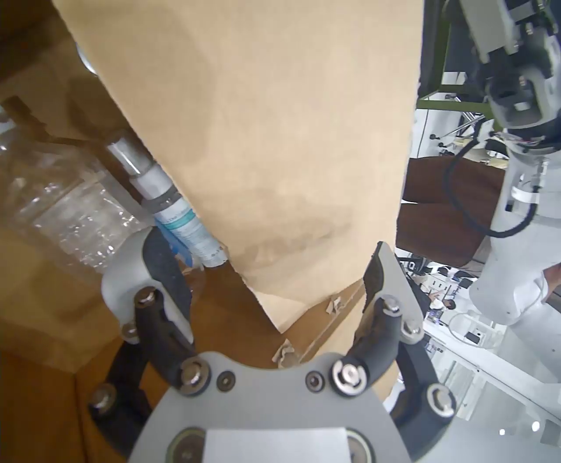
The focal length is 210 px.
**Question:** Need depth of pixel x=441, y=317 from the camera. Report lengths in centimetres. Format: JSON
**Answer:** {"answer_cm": 433.5}

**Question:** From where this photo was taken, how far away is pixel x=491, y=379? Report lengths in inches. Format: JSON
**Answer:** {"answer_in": 129.0}

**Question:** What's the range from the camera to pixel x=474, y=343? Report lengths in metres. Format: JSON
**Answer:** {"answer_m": 3.679}

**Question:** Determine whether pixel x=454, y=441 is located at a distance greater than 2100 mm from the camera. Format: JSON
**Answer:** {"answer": true}

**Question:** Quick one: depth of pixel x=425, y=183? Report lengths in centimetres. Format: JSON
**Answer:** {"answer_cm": 76.7}

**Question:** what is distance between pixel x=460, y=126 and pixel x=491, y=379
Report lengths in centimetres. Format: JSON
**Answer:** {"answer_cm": 430.2}

